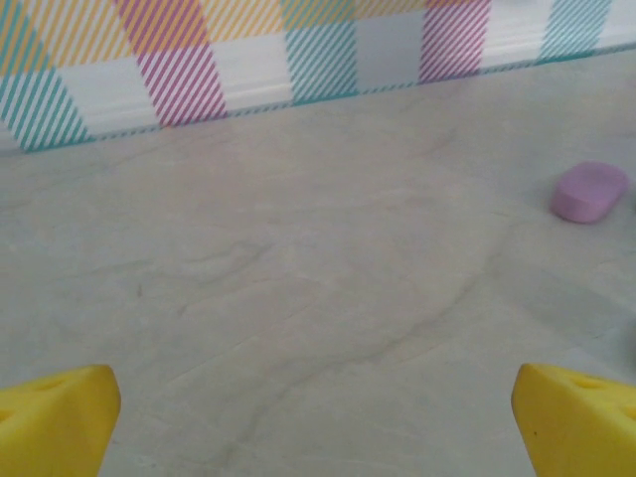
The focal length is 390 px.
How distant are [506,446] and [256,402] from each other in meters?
0.134

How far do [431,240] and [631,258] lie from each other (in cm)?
13.7

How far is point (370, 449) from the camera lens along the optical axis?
0.658 ft

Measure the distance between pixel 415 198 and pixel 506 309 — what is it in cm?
12.6

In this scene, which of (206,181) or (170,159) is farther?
(170,159)

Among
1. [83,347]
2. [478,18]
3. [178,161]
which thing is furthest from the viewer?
[478,18]

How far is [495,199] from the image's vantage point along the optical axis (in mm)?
330

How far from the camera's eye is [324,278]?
0.285 m

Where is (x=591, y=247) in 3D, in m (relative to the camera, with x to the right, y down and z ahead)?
(0.205, 0.006, 0.283)

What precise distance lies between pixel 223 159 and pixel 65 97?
8.76 inches

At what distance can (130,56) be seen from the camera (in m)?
0.446

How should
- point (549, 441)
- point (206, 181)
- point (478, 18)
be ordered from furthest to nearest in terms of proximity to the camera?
point (478, 18) > point (206, 181) > point (549, 441)

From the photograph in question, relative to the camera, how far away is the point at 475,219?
1.034 feet

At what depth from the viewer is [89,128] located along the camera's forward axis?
0.489m

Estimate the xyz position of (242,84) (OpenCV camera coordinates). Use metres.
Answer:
(-0.088, -0.196, 0.491)

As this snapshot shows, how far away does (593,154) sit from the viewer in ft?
1.192

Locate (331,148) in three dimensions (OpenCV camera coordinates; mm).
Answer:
(20, -96, 412)

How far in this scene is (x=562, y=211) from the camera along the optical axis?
30.2 cm

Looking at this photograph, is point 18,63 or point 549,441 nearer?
point 549,441

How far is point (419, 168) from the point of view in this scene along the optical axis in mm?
372

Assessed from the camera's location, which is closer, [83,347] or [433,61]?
[83,347]

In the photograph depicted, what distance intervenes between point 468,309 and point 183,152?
335mm

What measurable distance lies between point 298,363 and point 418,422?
76 millimetres
